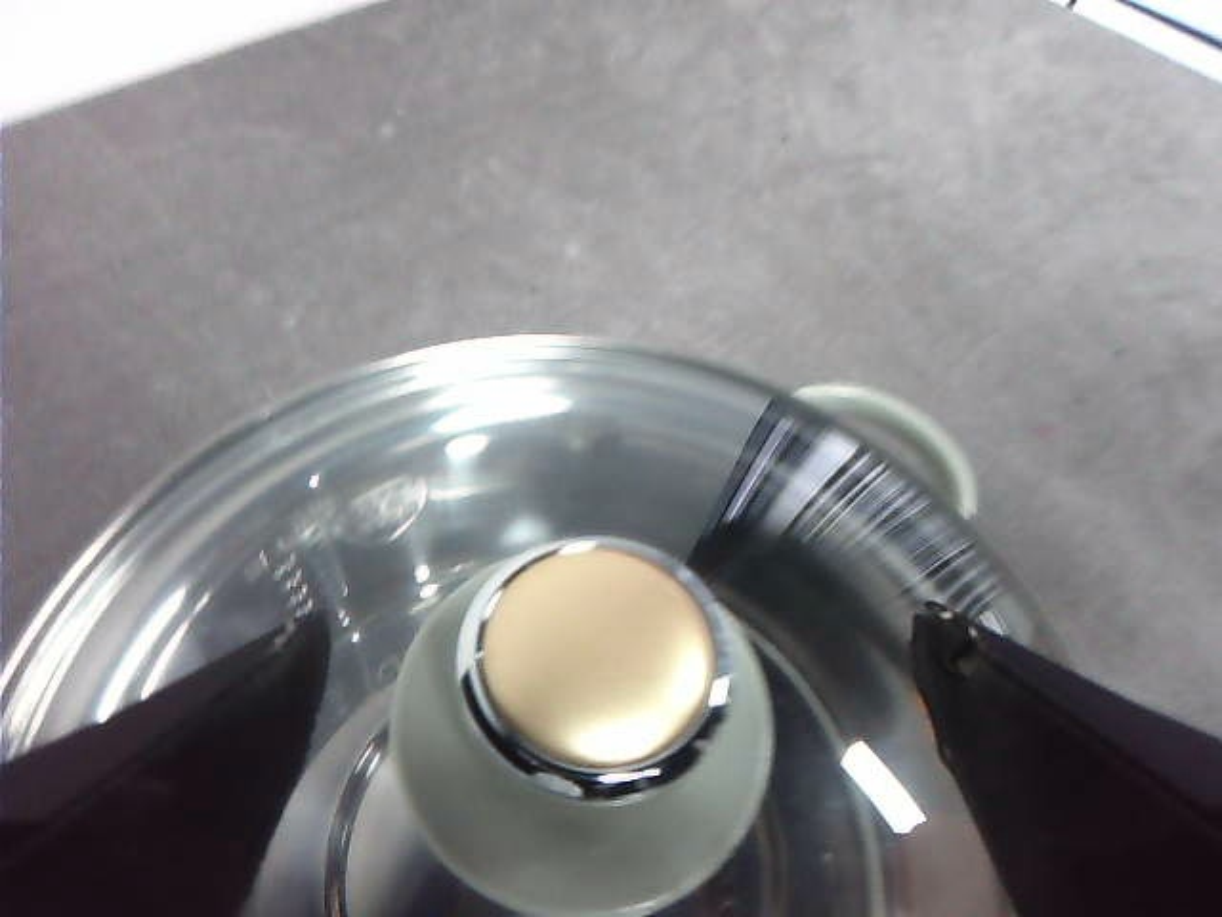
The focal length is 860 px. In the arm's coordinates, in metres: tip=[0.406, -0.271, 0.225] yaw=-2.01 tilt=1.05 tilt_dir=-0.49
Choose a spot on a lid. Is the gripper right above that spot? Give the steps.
Lid: at (384, 495)
Where the gripper would land: (615, 688)
Gap right in the image ≈ -0.061 m
Gap up in the image ≈ 0.085 m
Image right, in the arm's axes = (cos(yaw), sin(yaw)) = (cos(-2.01), sin(-2.01)) = (-0.425, -0.905)
Image up, in the arm's axes = (-sin(yaw), cos(yaw)) = (0.905, -0.425)
Move = gap right * image right + gap up * image up = -0.061 * (-0.425, -0.905) + 0.085 * (0.905, -0.425) = (0.103, 0.019) m
New position = tip + move = (0.406, -0.271) + (0.103, 0.019) = (0.509, -0.252) m
Distance to move = sqrt(0.103^2 + 0.019^2) = 0.105 m
Lined up (within 0.02 m)? 0.105 >= 0.02, so no
